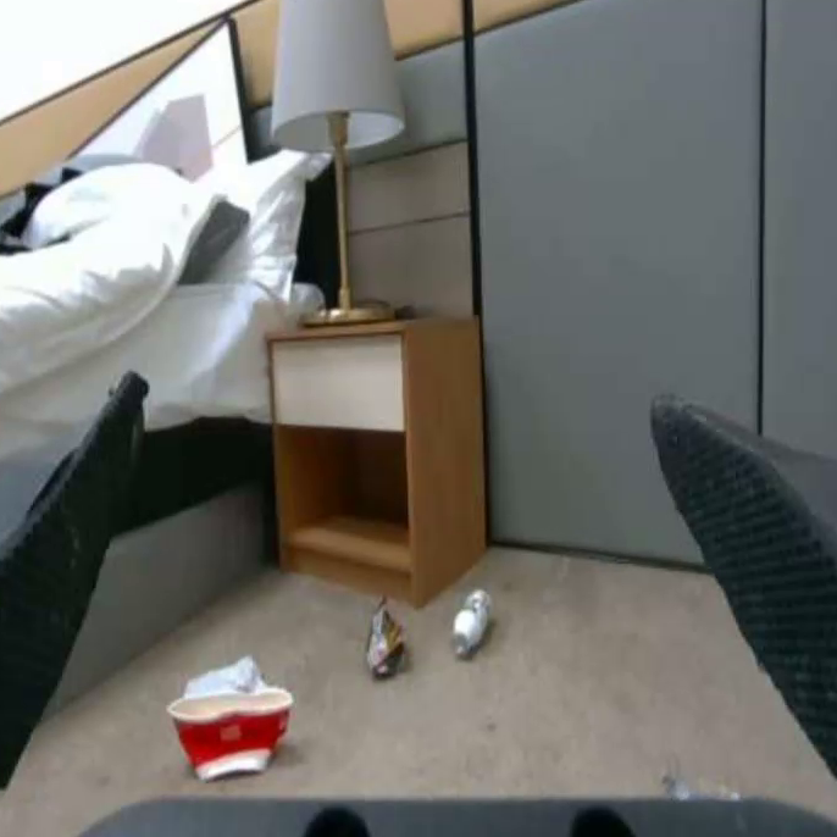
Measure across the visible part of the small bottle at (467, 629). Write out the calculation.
Real span ≈ 10.8 cm
Edge pixels: (456, 653), (486, 593)
Span in the image = √((486 − 456)² + (653 − 593)²) = 67 px
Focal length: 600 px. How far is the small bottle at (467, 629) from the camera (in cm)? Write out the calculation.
Distance = focal length × real span ÷ span in the image = 600 × 10.8 ÷ 67 = 96.7 cm
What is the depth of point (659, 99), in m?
1.169
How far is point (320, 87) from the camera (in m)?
1.219
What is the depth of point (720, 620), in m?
1.037
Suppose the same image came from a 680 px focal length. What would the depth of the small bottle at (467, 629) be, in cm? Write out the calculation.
Distance = focal length × real span ÷ span in the image = 680 × 10.8 ÷ 67 = 109.6 cm
